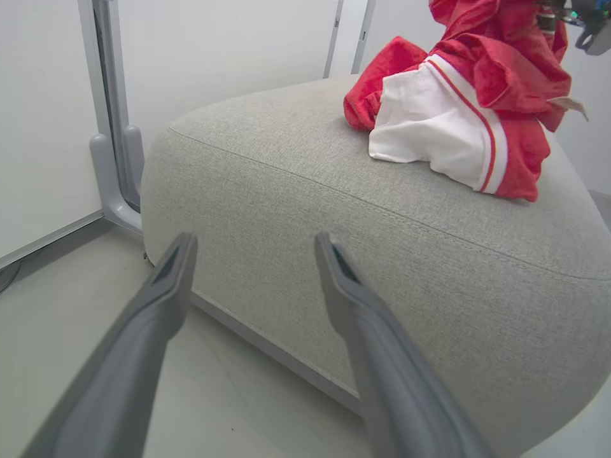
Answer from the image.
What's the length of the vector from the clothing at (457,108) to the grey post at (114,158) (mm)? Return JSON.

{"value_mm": 620}

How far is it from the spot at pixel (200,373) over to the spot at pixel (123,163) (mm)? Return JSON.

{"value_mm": 467}

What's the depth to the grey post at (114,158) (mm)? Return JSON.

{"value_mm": 603}

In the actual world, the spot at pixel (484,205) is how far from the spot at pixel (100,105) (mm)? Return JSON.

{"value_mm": 629}

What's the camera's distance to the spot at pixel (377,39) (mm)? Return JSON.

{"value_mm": 1277}

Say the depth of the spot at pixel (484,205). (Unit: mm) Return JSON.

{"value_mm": 288}

